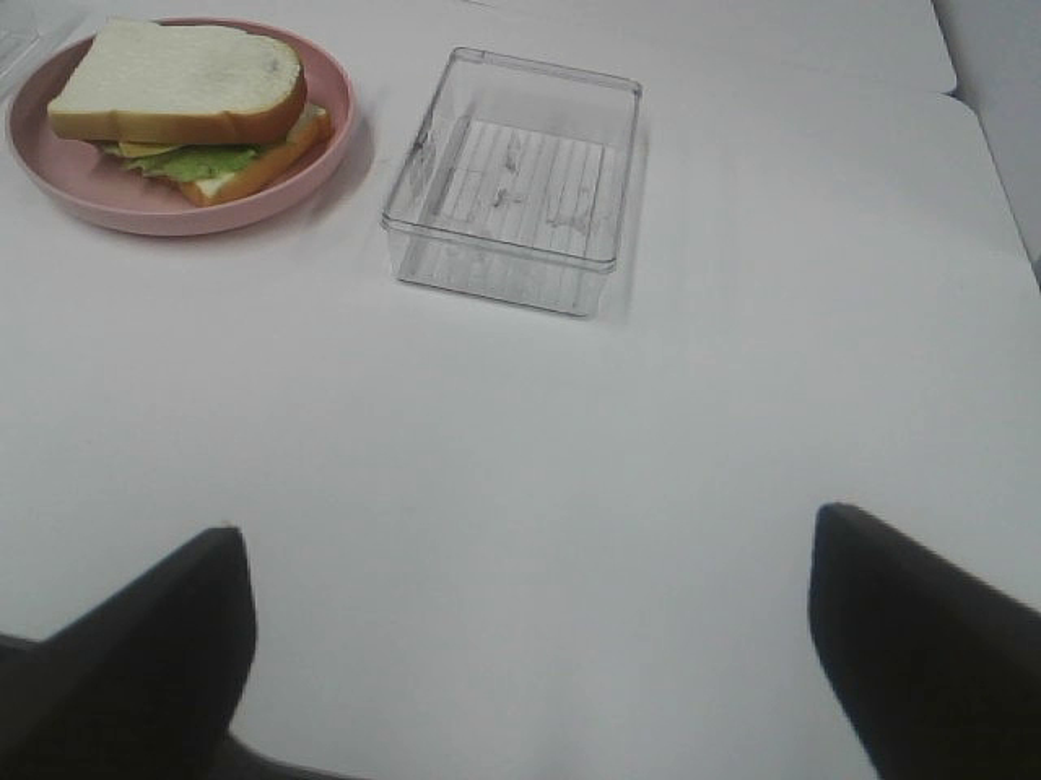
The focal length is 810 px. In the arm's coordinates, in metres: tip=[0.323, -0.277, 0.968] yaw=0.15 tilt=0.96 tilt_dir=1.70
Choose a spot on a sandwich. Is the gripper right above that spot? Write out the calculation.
Sandwich: pixel (187, 109)
Spot straight below the gripper: below the picture
Error right in the picture ≈ -0.178 m
Error up in the picture ≈ 0.343 m
Picture right, in the arm's axes = (cos(yaw), sin(yaw)) = (cos(0.15), sin(0.15)) = (0.989, 0.149)
Picture up, in the arm's axes = (-sin(yaw), cos(yaw)) = (-0.149, 0.989)
Move = error right * picture right + error up * picture up = -0.178 * (0.989, 0.149) + 0.343 * (-0.149, 0.989) = (-0.227, 0.313) m
New position = tip + move = (0.323, -0.277) + (-0.227, 0.313) = (0.096, 0.036) m
Distance to move = sqrt((-0.227)^2 + 0.313^2) = 0.387 m
Lined up (within 0.02 m)? 0.387 >= 0.02, so no
